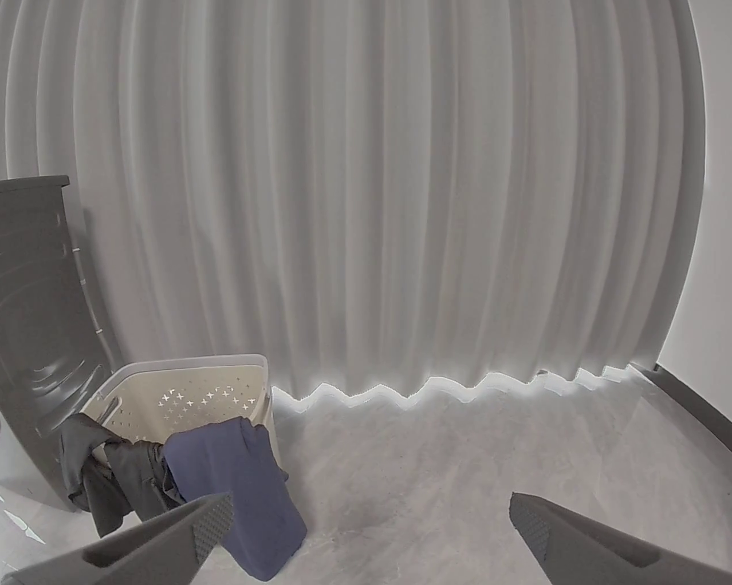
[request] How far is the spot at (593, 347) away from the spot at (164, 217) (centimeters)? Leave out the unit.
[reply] 162.7
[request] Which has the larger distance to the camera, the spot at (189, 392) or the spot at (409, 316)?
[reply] spot at (409, 316)
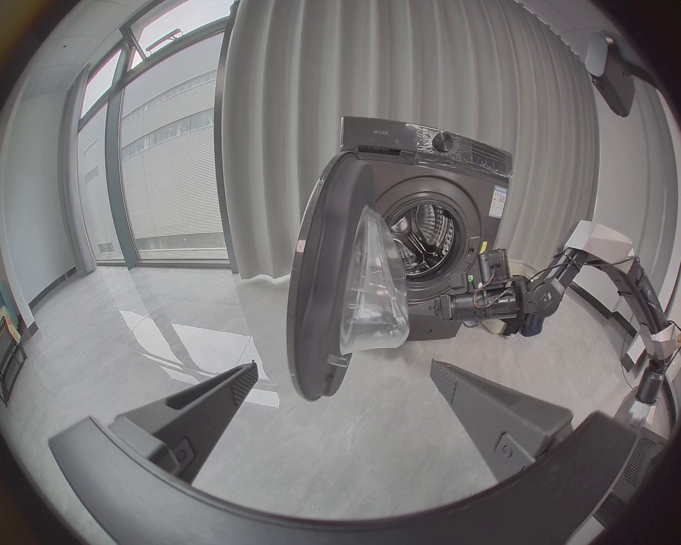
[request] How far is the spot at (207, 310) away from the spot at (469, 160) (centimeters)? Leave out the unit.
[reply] 139.2
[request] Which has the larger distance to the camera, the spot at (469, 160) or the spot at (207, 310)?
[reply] spot at (207, 310)
